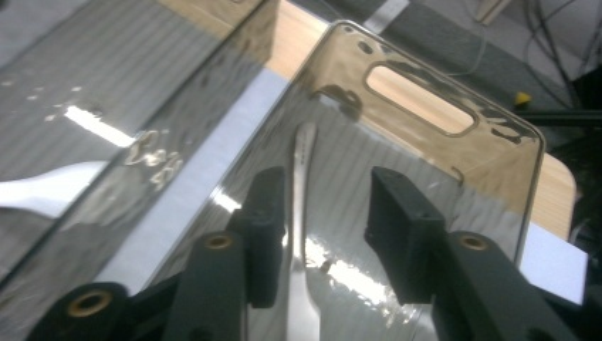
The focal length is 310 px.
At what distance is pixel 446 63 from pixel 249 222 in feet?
4.432

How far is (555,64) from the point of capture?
1.322 metres

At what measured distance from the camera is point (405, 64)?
200 millimetres

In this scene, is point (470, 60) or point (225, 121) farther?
point (470, 60)

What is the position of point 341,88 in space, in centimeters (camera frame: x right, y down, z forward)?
(3.3, -6.7, 25.2)

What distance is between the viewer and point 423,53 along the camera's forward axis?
3.945ft

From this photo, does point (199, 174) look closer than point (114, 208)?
No

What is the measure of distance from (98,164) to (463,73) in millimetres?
1329

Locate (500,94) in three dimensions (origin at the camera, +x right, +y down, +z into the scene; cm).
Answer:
(79.1, -30.1, 121.2)

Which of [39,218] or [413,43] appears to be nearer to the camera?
[39,218]

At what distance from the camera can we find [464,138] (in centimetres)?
23.1

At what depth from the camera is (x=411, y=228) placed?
7.1 cm

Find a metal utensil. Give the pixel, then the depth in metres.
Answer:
(301, 176), 0.232 metres

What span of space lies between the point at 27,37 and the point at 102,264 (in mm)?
179

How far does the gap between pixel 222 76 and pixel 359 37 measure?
93 mm

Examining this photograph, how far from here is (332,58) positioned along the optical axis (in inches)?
9.00

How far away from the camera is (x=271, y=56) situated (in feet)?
0.873

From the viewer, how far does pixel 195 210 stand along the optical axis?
0.213 metres
